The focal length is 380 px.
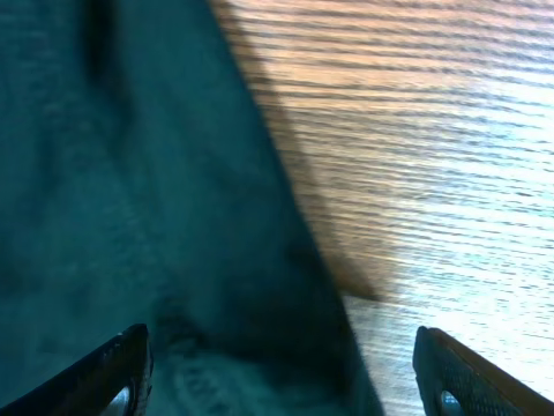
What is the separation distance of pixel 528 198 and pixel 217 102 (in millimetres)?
86

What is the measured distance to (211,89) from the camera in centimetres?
9.6

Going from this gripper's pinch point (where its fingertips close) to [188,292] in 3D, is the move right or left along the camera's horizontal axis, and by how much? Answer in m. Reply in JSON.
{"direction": "left", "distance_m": 0.029}

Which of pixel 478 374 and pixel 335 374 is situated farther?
pixel 335 374

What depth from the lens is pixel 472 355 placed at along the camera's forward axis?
7.4 centimetres

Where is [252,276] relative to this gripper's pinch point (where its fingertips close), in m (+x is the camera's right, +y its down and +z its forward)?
(-0.010, -0.015, 0.014)

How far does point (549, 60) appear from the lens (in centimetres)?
8.8

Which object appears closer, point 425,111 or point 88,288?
point 425,111

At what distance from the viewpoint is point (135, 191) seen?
10.6cm

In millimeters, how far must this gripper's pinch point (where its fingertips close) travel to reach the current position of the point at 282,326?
17

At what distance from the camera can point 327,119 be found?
0.10 metres

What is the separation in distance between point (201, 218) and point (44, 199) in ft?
0.15

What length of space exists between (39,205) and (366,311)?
100 mm

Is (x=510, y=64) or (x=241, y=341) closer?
(x=510, y=64)

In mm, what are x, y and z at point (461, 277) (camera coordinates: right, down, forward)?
(52, 20, 104)

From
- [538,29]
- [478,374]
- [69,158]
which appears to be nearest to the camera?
[478,374]

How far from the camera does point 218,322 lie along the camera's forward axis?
0.11 m

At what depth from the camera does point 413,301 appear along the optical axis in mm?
107

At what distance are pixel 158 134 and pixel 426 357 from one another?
3.46 inches

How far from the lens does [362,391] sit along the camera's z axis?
0.380ft

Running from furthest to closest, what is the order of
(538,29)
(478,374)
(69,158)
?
(69,158), (538,29), (478,374)

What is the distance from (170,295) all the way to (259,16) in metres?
0.08

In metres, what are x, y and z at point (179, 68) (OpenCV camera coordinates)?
(-0.025, -0.035, 0.095)

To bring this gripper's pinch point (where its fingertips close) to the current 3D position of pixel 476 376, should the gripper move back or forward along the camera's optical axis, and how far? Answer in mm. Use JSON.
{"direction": "back", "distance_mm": 29}

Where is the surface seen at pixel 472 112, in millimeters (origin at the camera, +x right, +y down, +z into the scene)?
(50, -24, 92)

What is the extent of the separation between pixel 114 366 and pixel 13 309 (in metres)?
0.07

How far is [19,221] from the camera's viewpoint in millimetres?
112
